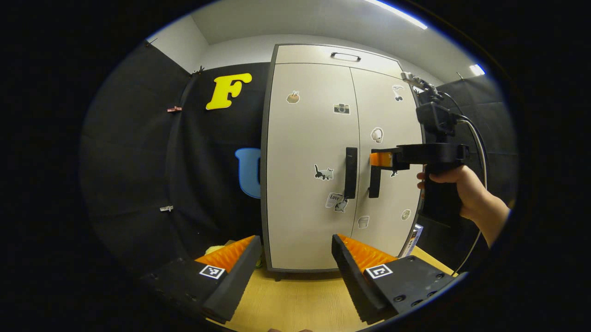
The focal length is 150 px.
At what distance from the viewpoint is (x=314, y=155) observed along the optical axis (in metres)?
0.385

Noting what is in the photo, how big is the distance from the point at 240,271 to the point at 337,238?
4.02 inches

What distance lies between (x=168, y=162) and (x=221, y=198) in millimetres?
442

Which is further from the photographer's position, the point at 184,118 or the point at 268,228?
the point at 184,118

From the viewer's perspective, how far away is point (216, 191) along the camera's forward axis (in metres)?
0.781

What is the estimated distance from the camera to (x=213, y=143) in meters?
0.768

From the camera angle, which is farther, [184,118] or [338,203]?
[184,118]

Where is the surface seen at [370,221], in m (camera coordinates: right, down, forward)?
(0.241, 0.193, 0.392)

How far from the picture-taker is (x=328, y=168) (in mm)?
385

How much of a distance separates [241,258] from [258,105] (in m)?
0.853

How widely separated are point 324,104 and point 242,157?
56.4 centimetres

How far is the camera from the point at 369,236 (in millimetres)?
397

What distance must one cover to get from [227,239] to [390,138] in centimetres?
108.0

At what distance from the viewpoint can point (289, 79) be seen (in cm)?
37.8

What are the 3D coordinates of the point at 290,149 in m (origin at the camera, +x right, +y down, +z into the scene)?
(-0.010, -0.055, 0.386)

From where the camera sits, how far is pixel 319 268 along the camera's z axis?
416mm

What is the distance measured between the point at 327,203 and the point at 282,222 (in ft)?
0.471

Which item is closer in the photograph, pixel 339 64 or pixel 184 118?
pixel 339 64

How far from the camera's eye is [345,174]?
0.354 meters

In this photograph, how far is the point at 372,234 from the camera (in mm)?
396

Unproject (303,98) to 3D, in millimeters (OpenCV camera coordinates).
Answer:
(26, -224, 378)
